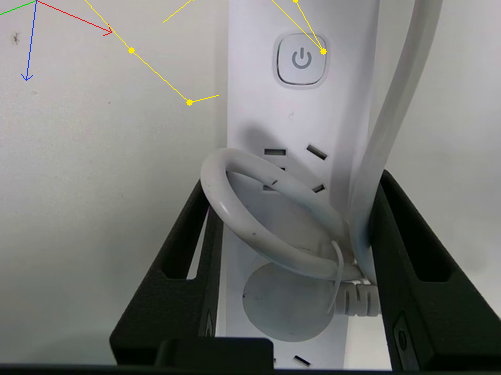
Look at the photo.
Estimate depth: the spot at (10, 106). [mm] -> Approximately 154 mm.
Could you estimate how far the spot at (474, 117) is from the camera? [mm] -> The spot at (474, 117) sits about 163 mm away.
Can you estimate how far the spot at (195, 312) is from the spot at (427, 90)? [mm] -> About 150 mm apart.
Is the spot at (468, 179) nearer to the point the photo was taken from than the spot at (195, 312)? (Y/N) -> N
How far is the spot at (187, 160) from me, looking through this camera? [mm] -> Close to 165 mm.
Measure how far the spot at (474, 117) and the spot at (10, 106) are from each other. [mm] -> Straight line: 218 mm.
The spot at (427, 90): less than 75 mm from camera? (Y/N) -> N
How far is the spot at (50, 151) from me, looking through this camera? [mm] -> I'd estimate 158 mm.
